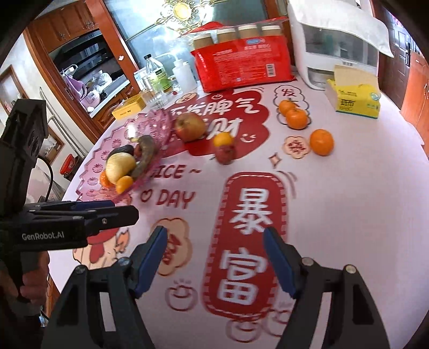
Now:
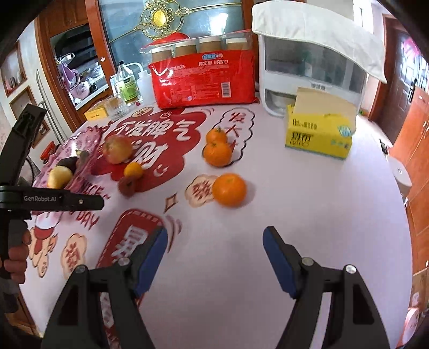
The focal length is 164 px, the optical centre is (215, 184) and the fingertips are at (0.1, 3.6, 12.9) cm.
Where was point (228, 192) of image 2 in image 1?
[324, 142]
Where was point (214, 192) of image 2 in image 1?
[310, 145]
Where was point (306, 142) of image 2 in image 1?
[351, 107]
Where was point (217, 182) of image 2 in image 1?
[312, 137]
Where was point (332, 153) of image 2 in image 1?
[368, 114]
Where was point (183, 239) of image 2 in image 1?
[302, 185]
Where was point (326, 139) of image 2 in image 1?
[364, 103]
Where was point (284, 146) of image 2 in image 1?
[335, 111]
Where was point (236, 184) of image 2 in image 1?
[328, 135]
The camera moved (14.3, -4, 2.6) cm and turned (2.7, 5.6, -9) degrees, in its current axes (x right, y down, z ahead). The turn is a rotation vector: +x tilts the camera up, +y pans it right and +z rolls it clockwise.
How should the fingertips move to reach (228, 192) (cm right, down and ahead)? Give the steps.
Match in image 1: (324, 142)
Lens distortion: too large to triangulate
Depth by eye ~ 20.0 cm
Right of the camera = (x - centre x) * depth / focal length = (228 - 215) * 20.0 / 164 = 1.6 cm
Down from the camera = (y - centre y) * depth / focal length = (192 - 184) * 20.0 / 164 = 1.0 cm
From the fingertips = (right, down, depth) - fingertips = (1.6, 1.0, 20.0) - (0.1, 3.6, 12.9) = (1.5, -2.6, 7.1) cm
Would the fingertips close on that exact spot? no
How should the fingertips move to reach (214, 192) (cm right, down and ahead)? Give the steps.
Match in image 1: (310, 145)
Lens distortion: too large to triangulate
Depth by eye ~ 21.5 cm
Right of the camera = (x - centre x) * depth / focal length = (214 - 215) * 21.5 / 164 = -0.1 cm
Down from the camera = (y - centre y) * depth / focal length = (192 - 184) * 21.5 / 164 = 1.0 cm
From the fingertips = (right, down, depth) - fingertips = (-0.1, 1.0, 21.5) - (0.1, 3.6, 12.9) = (-0.2, -2.6, 8.6) cm
Would the fingertips close on that exact spot? no
